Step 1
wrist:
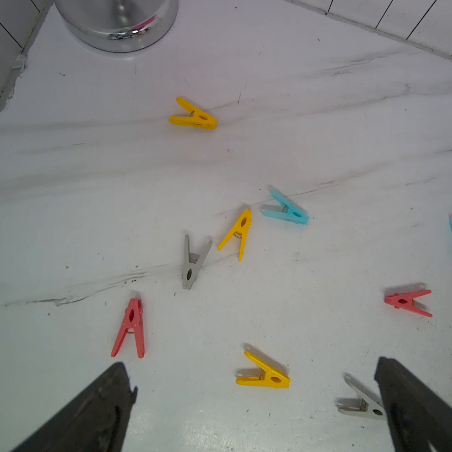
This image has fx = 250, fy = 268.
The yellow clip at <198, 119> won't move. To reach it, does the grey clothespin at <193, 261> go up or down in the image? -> Up
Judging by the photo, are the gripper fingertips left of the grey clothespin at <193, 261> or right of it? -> Right
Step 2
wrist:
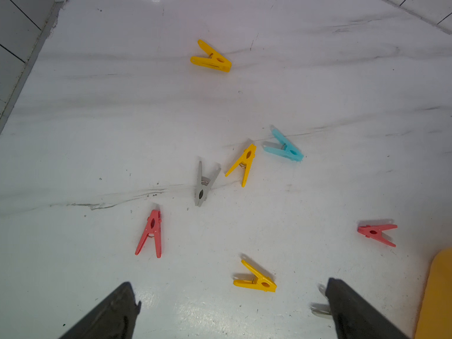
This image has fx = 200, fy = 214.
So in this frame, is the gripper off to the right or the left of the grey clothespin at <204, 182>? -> Right
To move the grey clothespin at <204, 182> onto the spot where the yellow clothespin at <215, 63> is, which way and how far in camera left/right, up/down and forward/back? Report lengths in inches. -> 0.6 inches to the right, 6.1 inches up, 0.3 inches forward
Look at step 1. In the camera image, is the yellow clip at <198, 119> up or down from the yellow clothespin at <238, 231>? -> Up
